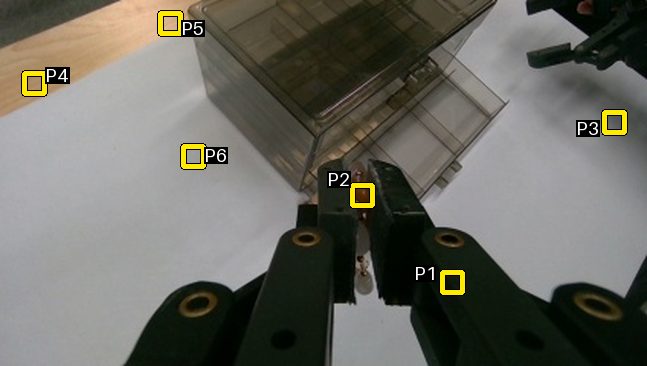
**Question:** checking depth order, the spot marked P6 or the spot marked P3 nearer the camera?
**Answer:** the spot marked P6

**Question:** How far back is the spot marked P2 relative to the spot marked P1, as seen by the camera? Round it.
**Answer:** Estimated 0.04 metres.

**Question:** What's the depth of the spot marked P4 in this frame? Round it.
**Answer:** It's about 0.30 metres away.

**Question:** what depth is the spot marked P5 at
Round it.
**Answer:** Looks like 0.35 metres.

